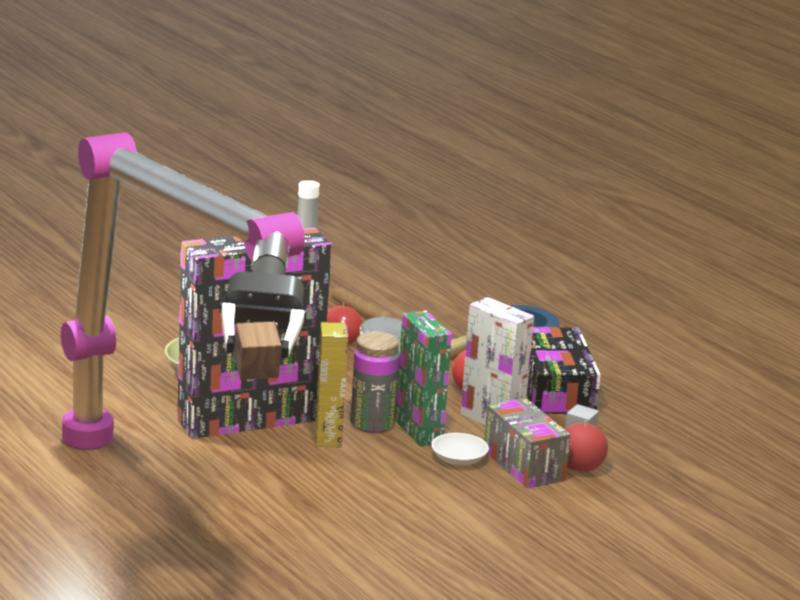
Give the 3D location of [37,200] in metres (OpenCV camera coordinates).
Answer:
(-0.657, -0.180, 3.876)

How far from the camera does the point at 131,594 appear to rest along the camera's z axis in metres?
2.666

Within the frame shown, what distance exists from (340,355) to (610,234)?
1028 mm

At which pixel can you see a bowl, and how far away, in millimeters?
(459, 448), 3074 millimeters

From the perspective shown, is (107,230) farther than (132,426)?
No

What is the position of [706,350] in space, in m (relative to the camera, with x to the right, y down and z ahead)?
(0.495, 0.082, 3.454)

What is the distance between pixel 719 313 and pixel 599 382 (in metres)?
0.480

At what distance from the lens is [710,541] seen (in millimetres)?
2881

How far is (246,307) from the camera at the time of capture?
2582mm

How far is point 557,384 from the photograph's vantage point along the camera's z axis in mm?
3186

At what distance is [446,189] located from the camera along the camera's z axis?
4061 mm

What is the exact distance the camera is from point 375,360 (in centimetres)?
306.1

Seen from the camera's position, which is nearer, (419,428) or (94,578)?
(94,578)

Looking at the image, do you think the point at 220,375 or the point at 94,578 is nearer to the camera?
the point at 94,578

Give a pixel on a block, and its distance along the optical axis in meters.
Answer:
[257,350], 2.493 meters

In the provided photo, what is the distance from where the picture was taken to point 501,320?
10.102ft

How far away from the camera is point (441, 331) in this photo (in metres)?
3.031

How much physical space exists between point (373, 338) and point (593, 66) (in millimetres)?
1922

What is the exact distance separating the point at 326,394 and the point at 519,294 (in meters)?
0.679
